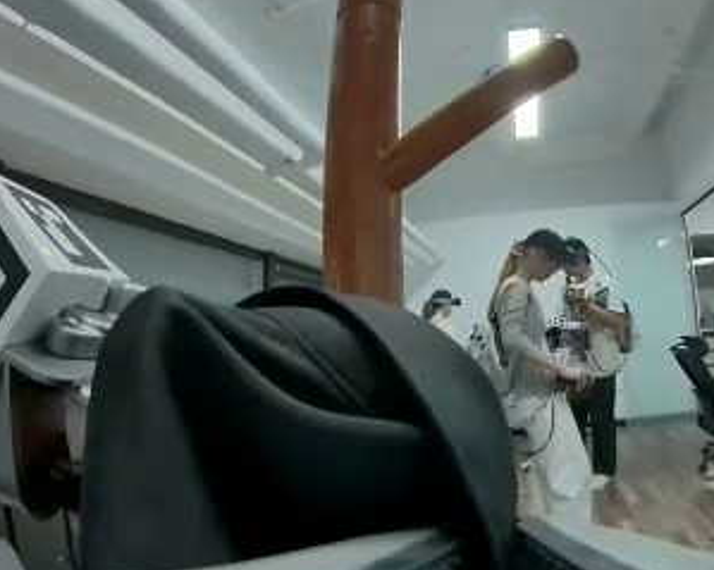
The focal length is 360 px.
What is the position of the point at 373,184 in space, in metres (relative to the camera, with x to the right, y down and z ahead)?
(0.006, -0.041, 0.150)

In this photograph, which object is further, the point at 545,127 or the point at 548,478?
the point at 545,127

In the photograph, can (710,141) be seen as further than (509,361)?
Yes

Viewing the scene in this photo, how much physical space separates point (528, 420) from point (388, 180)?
1504 millimetres

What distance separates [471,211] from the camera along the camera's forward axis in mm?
4064

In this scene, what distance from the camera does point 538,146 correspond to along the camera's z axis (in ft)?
12.446

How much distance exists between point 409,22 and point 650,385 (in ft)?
13.370

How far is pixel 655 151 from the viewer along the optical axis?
10.465 feet

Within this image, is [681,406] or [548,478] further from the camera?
[681,406]

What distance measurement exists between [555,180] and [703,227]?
1742mm

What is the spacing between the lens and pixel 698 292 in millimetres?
2641

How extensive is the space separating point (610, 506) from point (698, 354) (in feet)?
3.991

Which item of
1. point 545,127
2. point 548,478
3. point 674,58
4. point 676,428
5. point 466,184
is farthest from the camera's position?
point 466,184

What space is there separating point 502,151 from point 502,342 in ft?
10.739

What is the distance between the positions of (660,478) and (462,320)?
2607mm

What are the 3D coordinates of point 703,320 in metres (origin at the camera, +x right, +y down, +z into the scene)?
(3.493, 0.257, 2.556)

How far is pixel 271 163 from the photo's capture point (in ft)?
6.190

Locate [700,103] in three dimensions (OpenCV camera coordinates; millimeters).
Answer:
(2905, -1880, 2189)

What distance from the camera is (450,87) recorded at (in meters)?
3.030

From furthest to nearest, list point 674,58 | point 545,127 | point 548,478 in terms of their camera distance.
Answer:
point 545,127 > point 674,58 > point 548,478

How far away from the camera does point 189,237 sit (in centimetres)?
216.8

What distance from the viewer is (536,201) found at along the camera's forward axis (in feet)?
12.290

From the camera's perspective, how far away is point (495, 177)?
399.5cm
